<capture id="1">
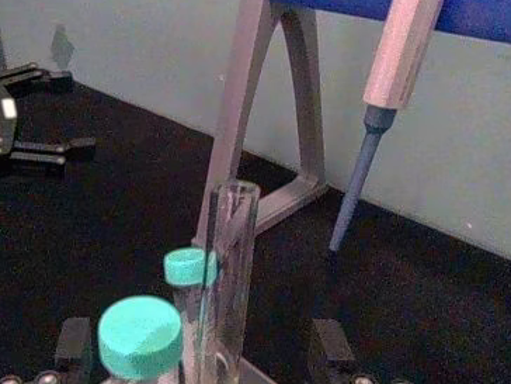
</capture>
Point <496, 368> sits 38 centimeters from the camera.
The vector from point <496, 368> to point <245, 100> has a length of 24 centimeters.
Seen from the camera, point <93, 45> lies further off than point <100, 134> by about 10 centimeters.
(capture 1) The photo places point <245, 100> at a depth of 41 centimeters.
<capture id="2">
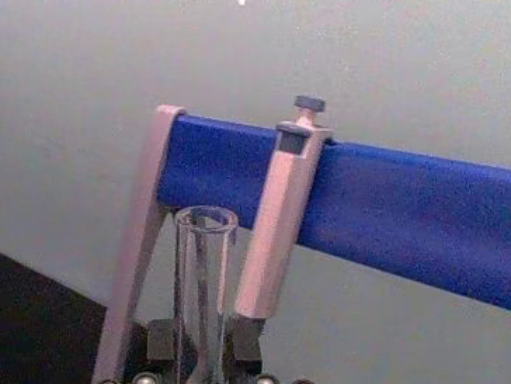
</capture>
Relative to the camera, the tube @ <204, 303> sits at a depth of 14 centimeters.
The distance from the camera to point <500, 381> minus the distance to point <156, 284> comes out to -18 centimeters.
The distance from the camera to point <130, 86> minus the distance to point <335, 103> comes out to 12 centimeters.
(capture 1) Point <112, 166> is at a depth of 59 centimeters.
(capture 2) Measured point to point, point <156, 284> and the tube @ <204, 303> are 49 centimeters apart.
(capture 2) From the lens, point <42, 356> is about 55 centimeters away.
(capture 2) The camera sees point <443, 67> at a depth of 41 centimeters.
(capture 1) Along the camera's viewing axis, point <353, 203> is 36 centimeters out.
